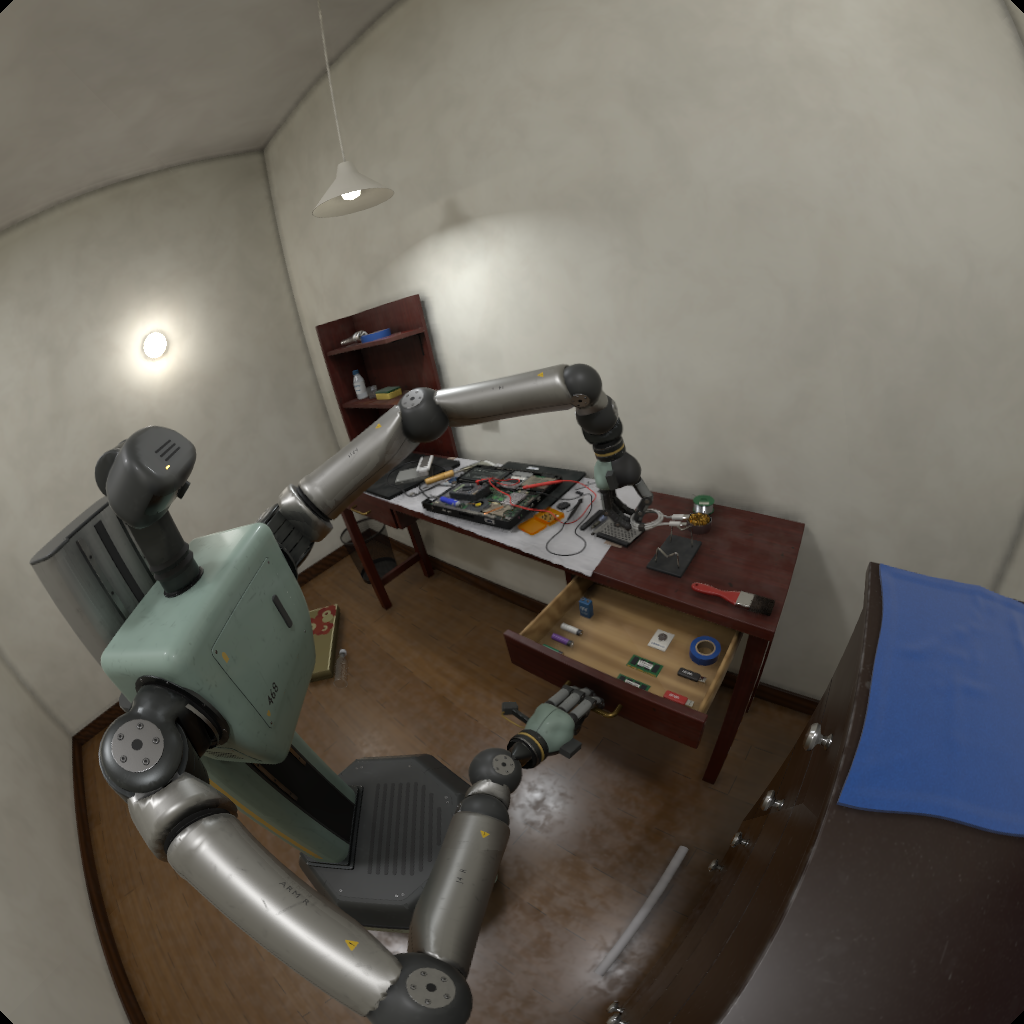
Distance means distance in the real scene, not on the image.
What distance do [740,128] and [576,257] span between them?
52.2 centimetres

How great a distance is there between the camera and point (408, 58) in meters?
0.803

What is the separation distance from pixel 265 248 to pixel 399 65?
50.57 inches

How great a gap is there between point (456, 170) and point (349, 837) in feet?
6.036

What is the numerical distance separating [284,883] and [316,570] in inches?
93.24

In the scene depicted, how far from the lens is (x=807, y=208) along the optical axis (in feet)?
1.789

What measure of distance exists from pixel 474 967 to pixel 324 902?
2.986 feet

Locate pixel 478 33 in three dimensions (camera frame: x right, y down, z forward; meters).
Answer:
(-0.093, -1.327, 0.656)

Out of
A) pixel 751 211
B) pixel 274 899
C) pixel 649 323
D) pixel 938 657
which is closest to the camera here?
pixel 274 899

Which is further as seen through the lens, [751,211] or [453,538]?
[453,538]

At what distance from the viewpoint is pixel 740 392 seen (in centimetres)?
85.4

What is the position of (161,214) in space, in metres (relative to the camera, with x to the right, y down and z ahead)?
(-1.698, -1.441, 1.229)

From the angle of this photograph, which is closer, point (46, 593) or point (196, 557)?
point (196, 557)

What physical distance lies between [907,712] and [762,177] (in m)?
0.912

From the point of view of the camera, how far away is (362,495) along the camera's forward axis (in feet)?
4.912

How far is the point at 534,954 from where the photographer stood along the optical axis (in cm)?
67.2

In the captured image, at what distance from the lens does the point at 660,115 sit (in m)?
0.604

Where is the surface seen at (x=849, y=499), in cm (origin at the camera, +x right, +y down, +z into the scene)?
(77.2, -2.9, 77.5)

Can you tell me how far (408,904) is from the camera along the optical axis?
0.665 metres

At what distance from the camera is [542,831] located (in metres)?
1.001

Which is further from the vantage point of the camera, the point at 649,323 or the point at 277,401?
the point at 277,401

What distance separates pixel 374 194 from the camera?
0.920 metres

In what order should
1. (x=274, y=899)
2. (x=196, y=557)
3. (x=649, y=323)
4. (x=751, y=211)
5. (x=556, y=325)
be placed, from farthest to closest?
(x=556, y=325), (x=649, y=323), (x=751, y=211), (x=196, y=557), (x=274, y=899)
